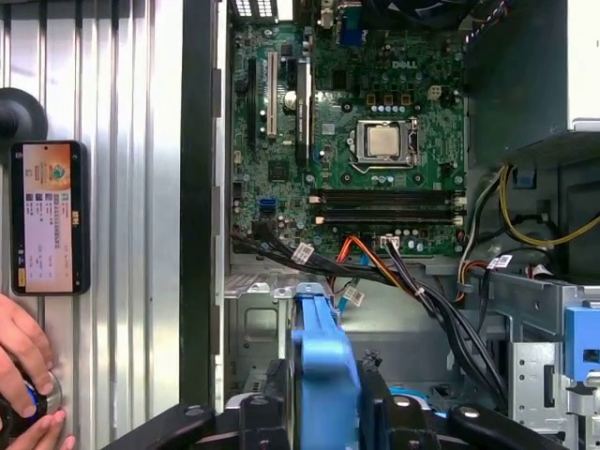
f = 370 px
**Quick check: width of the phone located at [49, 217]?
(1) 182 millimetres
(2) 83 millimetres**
(2) 83 millimetres

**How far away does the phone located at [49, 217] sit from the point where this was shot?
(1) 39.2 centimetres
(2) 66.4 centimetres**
(1) 39.2 centimetres

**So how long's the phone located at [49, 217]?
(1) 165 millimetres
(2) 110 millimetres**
(1) 165 millimetres

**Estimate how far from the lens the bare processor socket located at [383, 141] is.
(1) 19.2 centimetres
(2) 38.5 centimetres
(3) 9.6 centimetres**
(2) 38.5 centimetres

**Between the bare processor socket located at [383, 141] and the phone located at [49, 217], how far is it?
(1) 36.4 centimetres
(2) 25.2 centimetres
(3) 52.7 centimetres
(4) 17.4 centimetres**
(1) 36.4 centimetres

